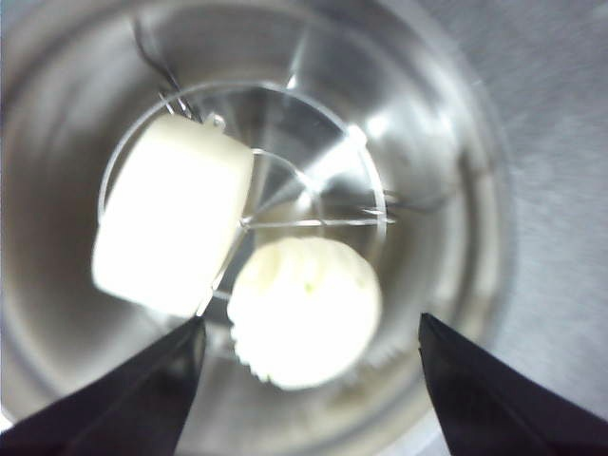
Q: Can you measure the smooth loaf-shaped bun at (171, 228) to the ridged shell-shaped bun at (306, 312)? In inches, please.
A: About 2.0 inches, straight-line.
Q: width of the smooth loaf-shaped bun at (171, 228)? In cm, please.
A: 4.0 centimeters or so.
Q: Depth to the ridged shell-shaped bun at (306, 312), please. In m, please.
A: The depth is 0.137 meters.
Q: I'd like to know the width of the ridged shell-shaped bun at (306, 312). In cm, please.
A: Roughly 5.2 centimeters.
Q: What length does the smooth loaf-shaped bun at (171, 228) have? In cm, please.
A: Best guess, 6.4 centimeters.
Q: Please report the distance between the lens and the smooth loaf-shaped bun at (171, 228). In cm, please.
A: 13.2 centimeters from the camera.
